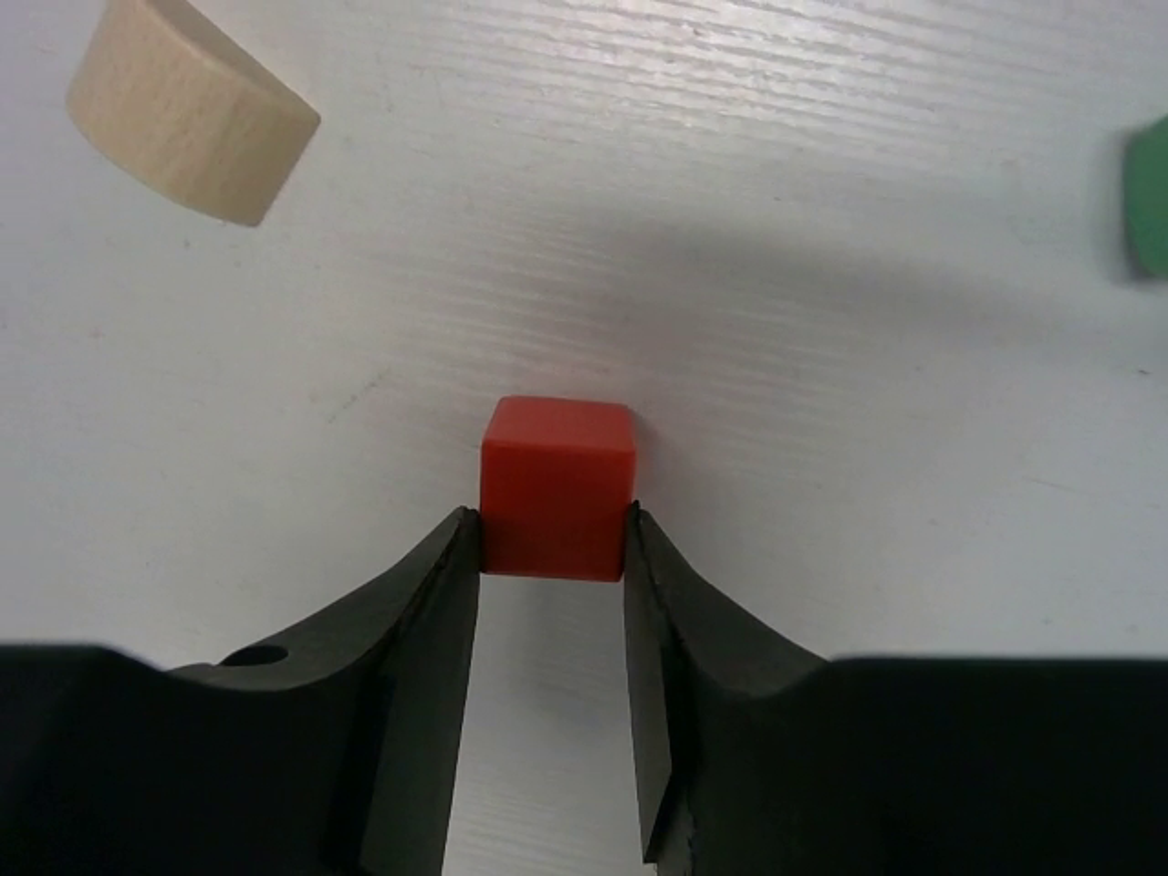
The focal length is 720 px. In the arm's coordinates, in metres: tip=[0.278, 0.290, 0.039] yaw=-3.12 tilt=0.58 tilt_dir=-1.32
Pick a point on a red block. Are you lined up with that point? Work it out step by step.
Red block: pixel (557, 455)
Spot straight below the gripper: (554, 528)
Error right in the picture ≈ 0.001 m
Error up in the picture ≈ 0.019 m
Picture right, in the arm's axes = (cos(yaw), sin(yaw)) = (cos(-3.12), sin(-3.12)) = (-1.000, -0.022)
Picture up, in the arm's axes = (-sin(yaw), cos(yaw)) = (0.022, -1.000)
Move = error right · picture right + error up · picture up = 0.001 · (-1.000, -0.022) + 0.019 · (0.022, -1.000) = (-0.001, -0.019) m
New position = tip + move = (0.278, 0.290) + (-0.001, -0.019) = (0.277, 0.271) m
Distance to move = √((-0.001)² + (-0.019)²) = 0.019 m
Lined up (within 0.02 m)? 0.019 < 0.02, so yes
